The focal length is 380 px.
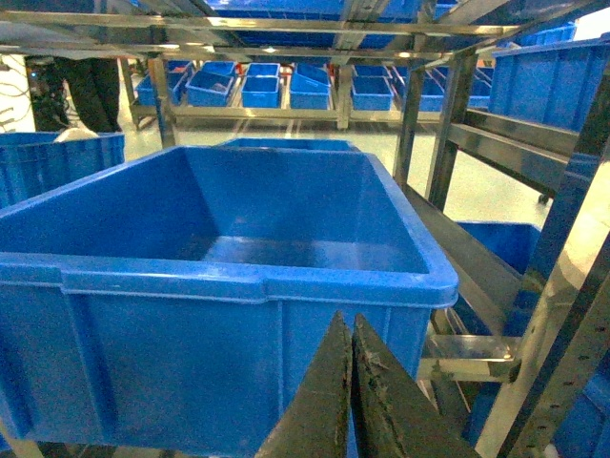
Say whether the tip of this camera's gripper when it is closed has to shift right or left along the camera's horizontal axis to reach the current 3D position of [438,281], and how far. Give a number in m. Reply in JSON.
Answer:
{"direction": "right", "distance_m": 0.066}

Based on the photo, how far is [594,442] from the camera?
62.1 centimetres

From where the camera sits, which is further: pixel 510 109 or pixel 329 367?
pixel 510 109

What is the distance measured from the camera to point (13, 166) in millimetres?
709

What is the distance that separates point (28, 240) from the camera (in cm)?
32.9

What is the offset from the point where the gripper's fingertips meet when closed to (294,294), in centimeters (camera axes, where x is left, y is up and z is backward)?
(2.2, -1.0, -12.5)

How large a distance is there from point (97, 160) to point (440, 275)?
96.7cm

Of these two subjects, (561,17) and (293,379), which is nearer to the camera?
(293,379)

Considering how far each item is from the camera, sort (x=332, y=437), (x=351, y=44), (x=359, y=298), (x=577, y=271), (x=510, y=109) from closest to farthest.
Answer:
(x=332, y=437)
(x=359, y=298)
(x=577, y=271)
(x=351, y=44)
(x=510, y=109)

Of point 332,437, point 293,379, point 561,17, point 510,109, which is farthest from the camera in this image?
point 510,109

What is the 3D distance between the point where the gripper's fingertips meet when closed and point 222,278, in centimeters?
13.6

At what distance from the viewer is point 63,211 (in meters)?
0.37

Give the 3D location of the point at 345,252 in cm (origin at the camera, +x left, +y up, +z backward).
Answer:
(-5.3, -2.5, -67.7)

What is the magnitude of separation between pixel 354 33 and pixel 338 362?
2.084ft

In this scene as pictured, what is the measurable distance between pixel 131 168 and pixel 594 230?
0.53m

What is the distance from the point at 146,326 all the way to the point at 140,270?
46mm

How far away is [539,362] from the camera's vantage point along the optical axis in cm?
45.1

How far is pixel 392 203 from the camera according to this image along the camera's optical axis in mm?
384

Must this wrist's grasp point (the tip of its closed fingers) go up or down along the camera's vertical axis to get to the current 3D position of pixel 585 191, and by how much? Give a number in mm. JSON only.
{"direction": "up", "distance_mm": 65}

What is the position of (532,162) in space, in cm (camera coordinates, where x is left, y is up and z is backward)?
(-34.5, 12.1, -61.0)

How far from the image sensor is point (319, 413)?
66mm

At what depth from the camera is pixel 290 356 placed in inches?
10.11

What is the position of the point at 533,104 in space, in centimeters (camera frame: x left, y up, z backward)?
(-47.8, 29.5, -84.2)

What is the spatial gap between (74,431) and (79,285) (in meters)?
0.15

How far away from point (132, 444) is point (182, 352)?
0.366 feet

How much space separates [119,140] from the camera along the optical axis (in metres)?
1.03

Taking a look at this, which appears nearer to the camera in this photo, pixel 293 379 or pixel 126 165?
pixel 293 379
